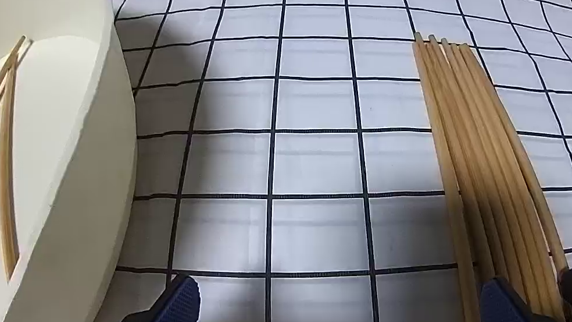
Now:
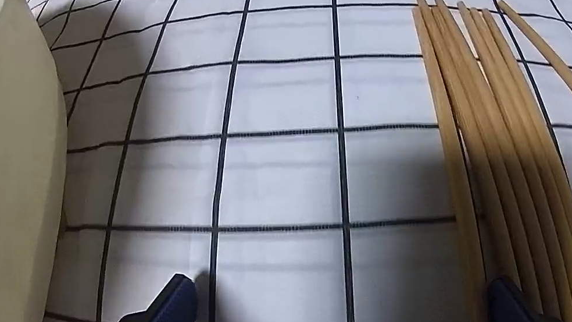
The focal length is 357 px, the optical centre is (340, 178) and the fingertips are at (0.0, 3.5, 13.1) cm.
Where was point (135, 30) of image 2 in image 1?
[185, 43]
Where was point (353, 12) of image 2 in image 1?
[364, 44]
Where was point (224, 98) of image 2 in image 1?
[270, 103]
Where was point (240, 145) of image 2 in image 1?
[285, 138]
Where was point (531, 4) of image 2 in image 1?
[501, 40]
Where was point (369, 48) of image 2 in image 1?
[378, 72]
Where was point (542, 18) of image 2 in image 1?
[509, 51]
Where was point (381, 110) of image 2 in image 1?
[389, 119]
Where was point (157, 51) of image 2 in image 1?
[209, 63]
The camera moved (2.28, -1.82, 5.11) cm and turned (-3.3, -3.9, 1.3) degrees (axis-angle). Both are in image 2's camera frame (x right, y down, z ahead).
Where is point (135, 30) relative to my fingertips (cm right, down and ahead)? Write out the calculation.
In image 1: (185, 43)
Lens distortion: too large to triangulate
Depth ≈ 16.8 cm
Right of the camera ≈ -11.8 cm
Down from the camera ≈ -8.5 cm
From the fingertips = (right, down, depth) − fingertips = (-11.8, -8.5, 16.8) − (0.0, 3.5, 13.1) = (-11.8, -12.0, 3.7) cm
Would the fingertips close on that exact spot? no
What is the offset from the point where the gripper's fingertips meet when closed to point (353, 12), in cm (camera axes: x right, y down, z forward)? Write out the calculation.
In image 1: (364, 44)
Lens distortion: significant, but it mostly cancels in the depth
With the camera's turn undone = (364, 44) rotated by (3.3, 3.9, -1.3) degrees = (386, 18)
Disparity in x = 386 − 353 = 33 px
Pixels from centre = 386 − 340 = 46 px
Depth = (focal length × move right − pixels from centre × move ahead) ÷ disparity = (357 × 2.28 − 46 × 5.11) ÷ 33 = (813.96 − 235.06) ÷ 33 = 578.9 ÷ 33 = 17.5 cm
Right of the camera ≈ 0.7 cm
Down from the camera ≈ -8.8 cm
From the fingertips = (right, down, depth) − fingertips = (0.7, -8.8, 17.5) − (0.0, 3.5, 13.1) = (0.7, -12.3, 4.4) cm
Would the fingertips close on that exact spot? no
